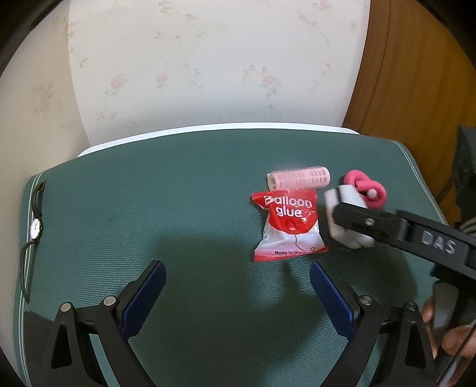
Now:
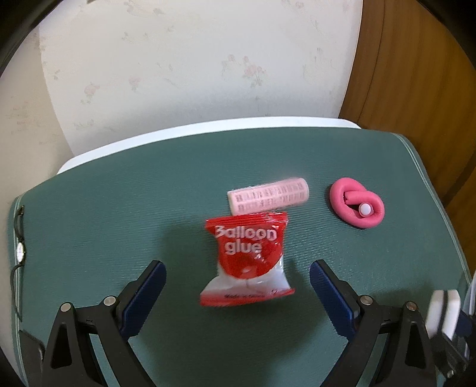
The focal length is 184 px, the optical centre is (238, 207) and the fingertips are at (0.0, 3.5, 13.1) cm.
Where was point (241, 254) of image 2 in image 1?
[287, 216]
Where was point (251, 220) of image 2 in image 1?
[291, 193]
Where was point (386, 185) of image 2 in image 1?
[386, 180]
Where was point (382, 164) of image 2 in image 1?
[382, 163]
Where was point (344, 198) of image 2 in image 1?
[355, 185]
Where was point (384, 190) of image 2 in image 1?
[385, 183]
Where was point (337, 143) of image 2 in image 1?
[346, 145]
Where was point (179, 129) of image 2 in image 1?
[200, 127]
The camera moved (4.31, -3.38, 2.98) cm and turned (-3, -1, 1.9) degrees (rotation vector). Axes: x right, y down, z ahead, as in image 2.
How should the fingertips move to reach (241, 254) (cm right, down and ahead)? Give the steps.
Match in image 1: (287, 216)
Lens distortion: small
With the camera's turn undone = (287, 216) rotated by (3, 1, -1.9) degrees = (291, 205)
Shift in x = 291 - 241 = 50 px
Pixels from centre = 291 - 238 = 53 px
Depth = (focal length · move right - pixels from centre · move ahead) / shift = (184 · 4.31 - 53 · 2.98) / 50 = (793.04 - 157.94) / 50 = 635.1 / 50 = 12.7 cm
Right of the camera = (x - centre x) · depth / focal length = (241 - 238) · 12.7 / 184 = 0.2 cm
Down from the camera = (y - centre y) · depth / focal length = (254 - 207) · 12.7 / 184 = 3.2 cm
From the fingertips = (right, down, depth) - fingertips = (0.2, 3.2, 12.7) - (0.0, 3.5, 13.1) = (0.2, -0.3, -0.4) cm
Between the fingers? yes
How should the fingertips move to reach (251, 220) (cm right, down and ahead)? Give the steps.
Match in image 1: (291, 193)
Lens distortion: small
With the camera's turn undone = (291, 193) rotated by (3, 1, -1.9) degrees = (294, 181)
Shift in x = 294 - 251 = 43 px
Pixels from centre = 294 - 238 = 56 px
Depth = (focal length · move right - pixels from centre · move ahead) / shift = (184 · 4.31 - 56 · 2.98) / 43 = (793.04 - 166.88) / 43 = 626.16 / 43 = 14.6 cm
Right of the camera = (x - centre x) · depth / focal length = (251 - 238) · 14.6 / 184 = 1.0 cm
Down from the camera = (y - centre y) · depth / focal length = (220 - 207) · 14.6 / 184 = 1.0 cm
From the fingertips = (right, down, depth) - fingertips = (1.0, 1.0, 14.6) - (0.0, 3.5, 13.1) = (1.0, -2.5, 1.5) cm
Between the fingers? no
